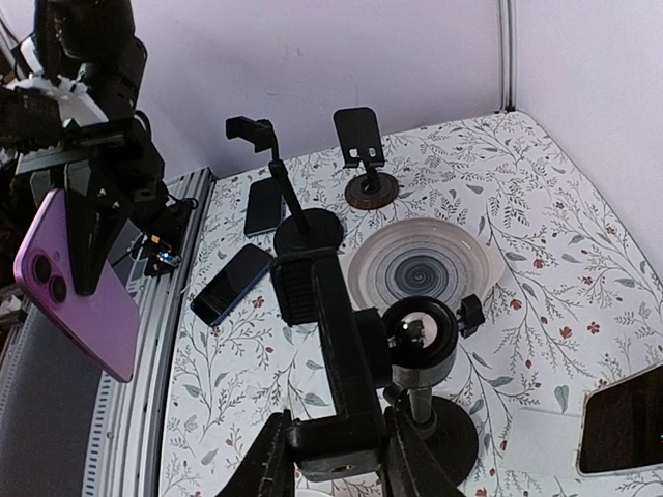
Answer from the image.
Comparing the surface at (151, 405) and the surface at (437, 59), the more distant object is the surface at (437, 59).
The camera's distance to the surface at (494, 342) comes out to 0.372 m.
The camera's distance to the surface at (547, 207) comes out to 0.475 m.
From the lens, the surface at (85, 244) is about 0.174 m away.
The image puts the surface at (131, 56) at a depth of 0.215 m.
